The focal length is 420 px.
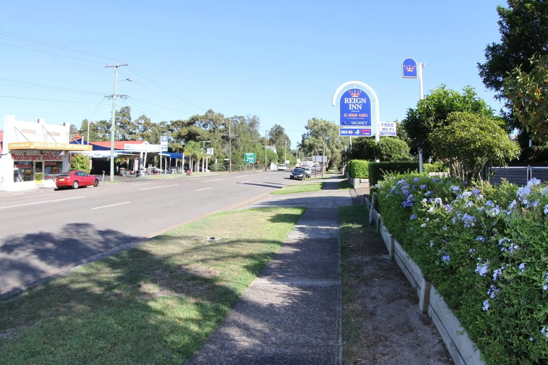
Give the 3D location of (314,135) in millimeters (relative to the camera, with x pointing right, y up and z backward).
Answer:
(7705, 8843, -78438)

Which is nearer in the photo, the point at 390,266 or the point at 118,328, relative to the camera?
the point at 118,328

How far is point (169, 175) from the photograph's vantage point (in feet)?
177

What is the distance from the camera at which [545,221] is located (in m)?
2.38

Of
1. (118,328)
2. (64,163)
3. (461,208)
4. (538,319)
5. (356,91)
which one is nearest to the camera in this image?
(538,319)

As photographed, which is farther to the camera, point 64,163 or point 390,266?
point 64,163

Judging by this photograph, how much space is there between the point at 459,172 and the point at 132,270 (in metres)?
6.48

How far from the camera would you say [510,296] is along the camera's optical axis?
2.38m

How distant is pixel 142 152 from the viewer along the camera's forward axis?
54781 millimetres

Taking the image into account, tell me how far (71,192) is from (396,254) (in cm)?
2329

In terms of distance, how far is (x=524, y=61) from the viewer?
1193 centimetres

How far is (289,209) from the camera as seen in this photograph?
15.7 metres

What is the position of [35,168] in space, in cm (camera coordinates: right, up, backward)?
(-1879, 107, -3272)

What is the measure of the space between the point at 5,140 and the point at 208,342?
108 ft

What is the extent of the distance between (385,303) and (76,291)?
13.7ft

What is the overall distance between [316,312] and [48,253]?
6355mm

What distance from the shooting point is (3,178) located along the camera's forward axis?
2988cm

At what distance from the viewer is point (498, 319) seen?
2.46 metres

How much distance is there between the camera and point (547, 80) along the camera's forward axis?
3941 millimetres

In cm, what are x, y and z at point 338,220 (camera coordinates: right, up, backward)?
(195, -114, -1261)

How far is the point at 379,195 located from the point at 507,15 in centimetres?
837

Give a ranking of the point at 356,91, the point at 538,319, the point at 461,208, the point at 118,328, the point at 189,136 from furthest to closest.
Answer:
the point at 189,136 → the point at 356,91 → the point at 118,328 → the point at 461,208 → the point at 538,319

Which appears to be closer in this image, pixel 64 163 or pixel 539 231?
pixel 539 231
